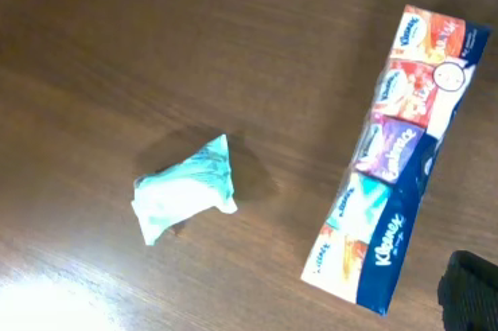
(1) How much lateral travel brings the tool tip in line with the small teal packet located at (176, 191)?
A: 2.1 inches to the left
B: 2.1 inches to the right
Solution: A
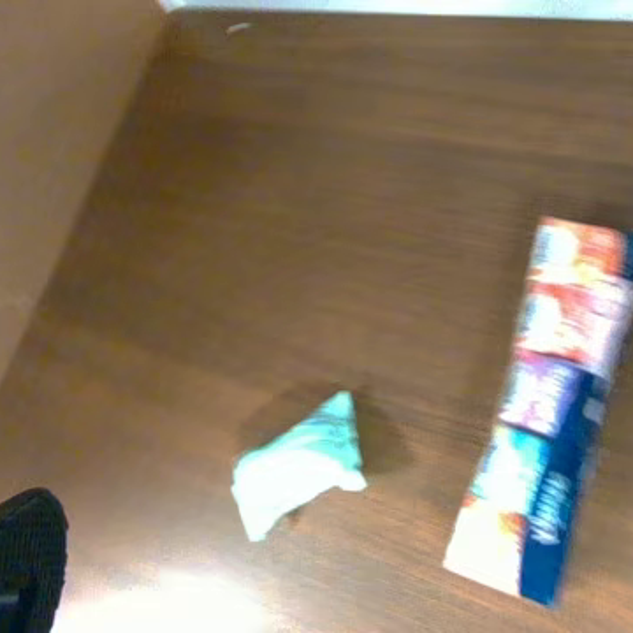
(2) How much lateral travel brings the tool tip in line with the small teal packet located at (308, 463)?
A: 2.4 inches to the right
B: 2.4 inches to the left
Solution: B
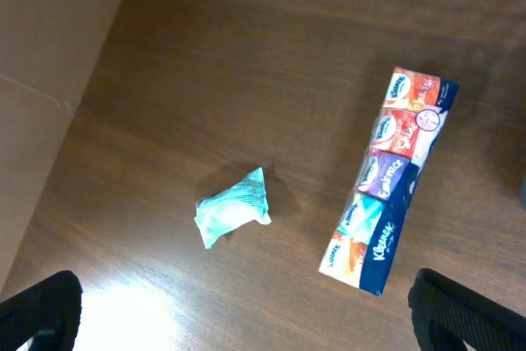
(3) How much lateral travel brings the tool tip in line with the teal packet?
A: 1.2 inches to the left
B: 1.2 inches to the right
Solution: A
